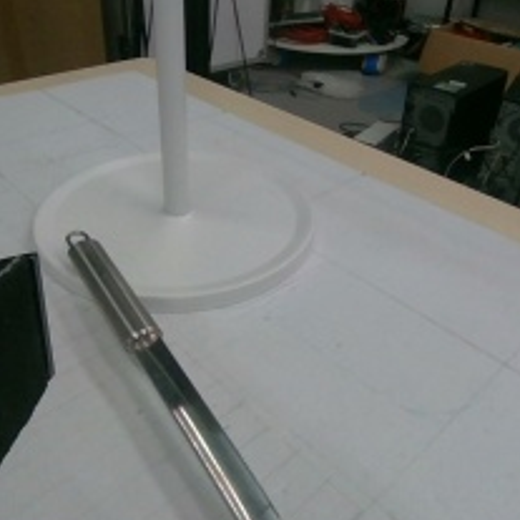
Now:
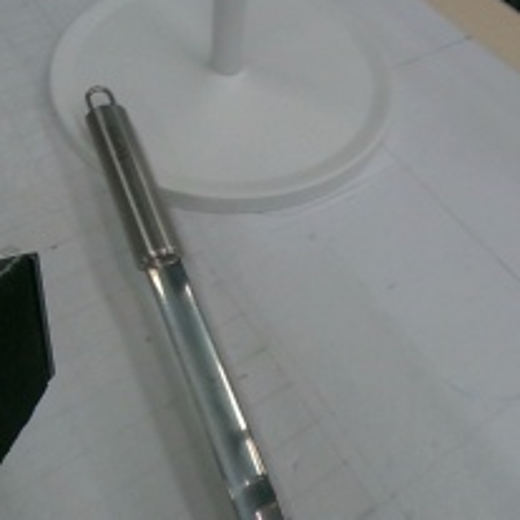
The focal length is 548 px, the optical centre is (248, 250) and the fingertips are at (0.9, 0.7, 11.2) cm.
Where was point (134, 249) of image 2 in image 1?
[119, 336]
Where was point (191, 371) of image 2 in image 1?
[185, 421]
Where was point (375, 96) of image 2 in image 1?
[298, 217]
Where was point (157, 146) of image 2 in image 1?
[127, 268]
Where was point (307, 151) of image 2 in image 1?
[252, 258]
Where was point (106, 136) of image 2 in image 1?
[86, 261]
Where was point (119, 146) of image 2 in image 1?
[97, 266]
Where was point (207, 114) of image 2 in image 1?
[166, 243]
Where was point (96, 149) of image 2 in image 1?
[78, 273]
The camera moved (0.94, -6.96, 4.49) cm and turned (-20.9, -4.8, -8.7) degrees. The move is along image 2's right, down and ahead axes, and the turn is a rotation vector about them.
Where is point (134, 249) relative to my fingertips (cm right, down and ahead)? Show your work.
Same point in image 1: (119, 336)
Lens distortion: small
With the camera's turn undone = (119, 336) rotated by (20.9, 4.8, 8.7) degrees = (169, 117)
Shift in y = 117 - 249 = -132 px
Pixels from centre = 117 - 250 = -133 px
Depth = (focal length · move down - pixels from centre · move ahead) / shift = (548 · (-6.96) - (-133) · 4.49) / (-132) = (-3814.08 - (-597.17)) / (-132) = -3216.91 / (-132) = 24.4 cm
Right of the camera = (x - centre x) · depth / focal length = (134 - 248) · 24.4 / 548 = -5.1 cm
Down from the camera = (y - centre y) · depth / focal length = (249 - 250) · 24.4 / 548 = 0.0 cm
Offset = (right, down, depth) - fingertips = (-5.1, 0.0, 24.4) - (0.9, 0.7, 11.2) = (-6.0, -0.7, 13.2) cm
Is that point where the fingertips would close? no
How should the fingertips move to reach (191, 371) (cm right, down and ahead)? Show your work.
Same point in image 1: (185, 421)
Lens distortion: small
With the camera's turn undone = (185, 421) rotated by (20.9, 4.8, 8.7) degrees = (224, 209)
Shift in y = 209 - 371 = -162 px
Pixels from centre = 209 - 250 = -41 px
Depth = (focal length · move down - pixels from centre · move ahead) / shift = (548 · (-6.96) - (-41) · 4.49) / (-162) = (-3814.08 - (-184.09)) / (-162) = -3629.99 / (-162) = 22.4 cm
Right of the camera = (x - centre x) · depth / focal length = (191 - 248) · 22.4 / 548 = -2.3 cm
Down from the camera = (y - centre y) · depth / focal length = (371 - 250) · 22.4 / 548 = 4.9 cm
Offset = (right, down, depth) - fingertips = (-2.3, 4.9, 22.4) - (0.9, 0.7, 11.2) = (-3.2, 4.2, 11.2) cm
Is that point where the fingertips would close? no
